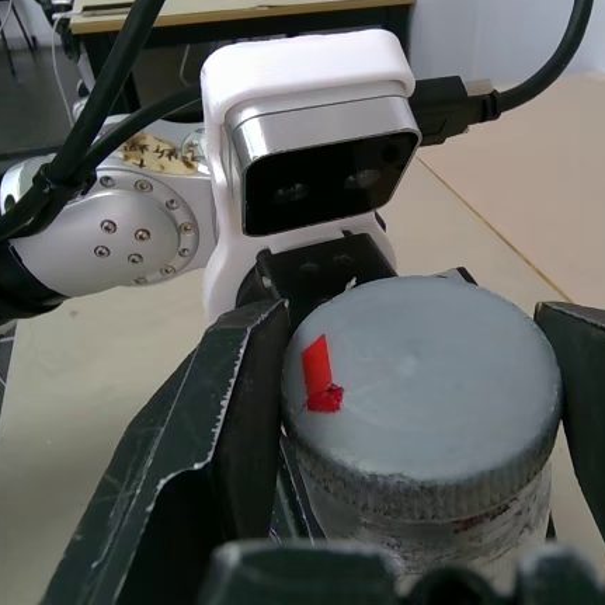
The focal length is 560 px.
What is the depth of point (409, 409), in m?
0.082
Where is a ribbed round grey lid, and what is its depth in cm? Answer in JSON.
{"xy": [419, 400], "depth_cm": 8.4}
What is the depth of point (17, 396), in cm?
35.4
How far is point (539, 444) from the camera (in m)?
0.080
